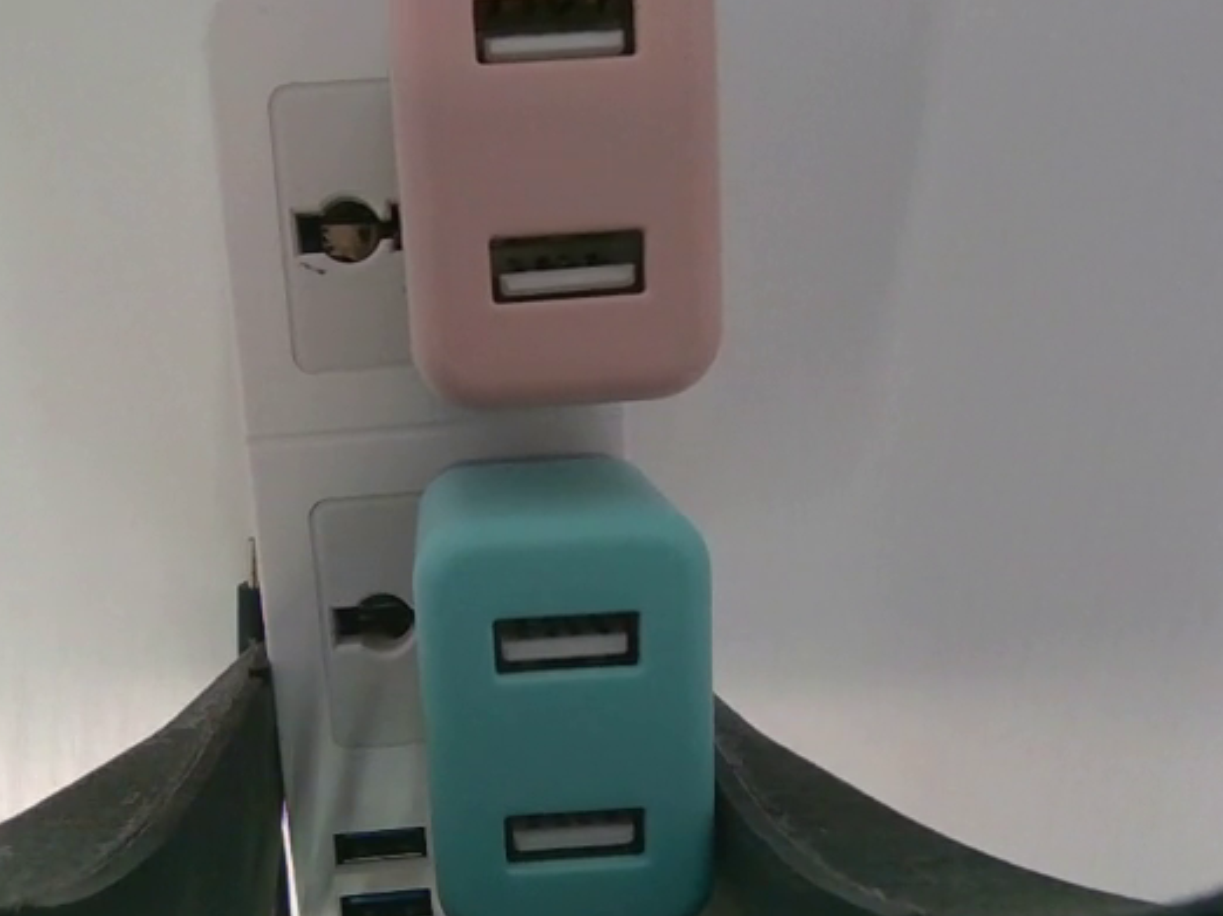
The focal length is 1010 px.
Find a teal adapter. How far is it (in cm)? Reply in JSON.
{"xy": [561, 558], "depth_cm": 9.4}
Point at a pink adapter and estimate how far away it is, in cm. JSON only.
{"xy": [554, 85], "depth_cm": 8.9}
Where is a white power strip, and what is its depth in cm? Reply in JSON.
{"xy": [354, 434], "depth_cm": 12.1}
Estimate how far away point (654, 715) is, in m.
0.096
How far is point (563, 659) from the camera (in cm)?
9.6
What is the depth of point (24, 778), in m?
0.168
